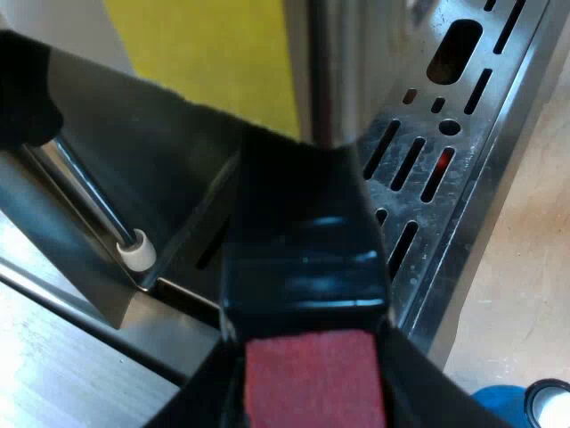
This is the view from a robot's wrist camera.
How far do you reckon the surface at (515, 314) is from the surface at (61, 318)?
~8.9 inches.
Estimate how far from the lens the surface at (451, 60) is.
~12.2 inches.
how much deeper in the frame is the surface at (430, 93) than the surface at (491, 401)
~1.9 inches.
